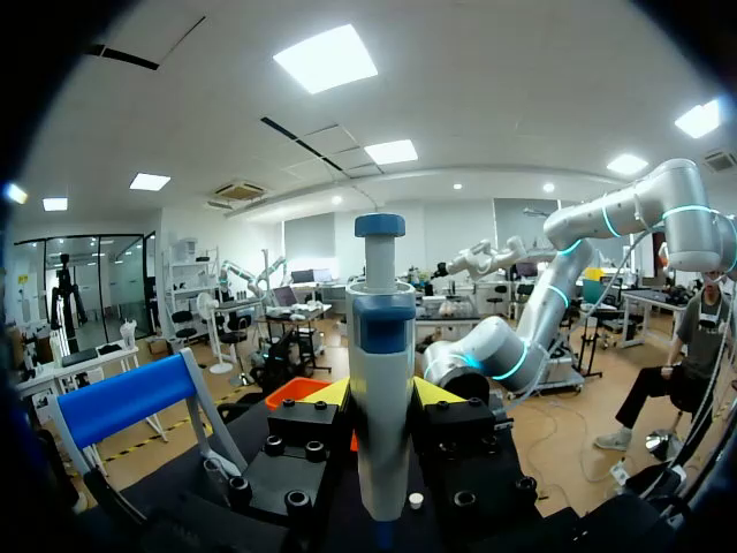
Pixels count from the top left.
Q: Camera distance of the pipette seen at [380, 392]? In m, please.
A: About 0.082 m.
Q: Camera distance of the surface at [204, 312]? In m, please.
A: About 2.389 m.
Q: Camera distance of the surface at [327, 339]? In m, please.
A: About 3.762 m.
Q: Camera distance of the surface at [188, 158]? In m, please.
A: About 1.931 m.
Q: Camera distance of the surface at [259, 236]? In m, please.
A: About 5.563 m.
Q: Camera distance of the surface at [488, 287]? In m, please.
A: About 4.402 m.
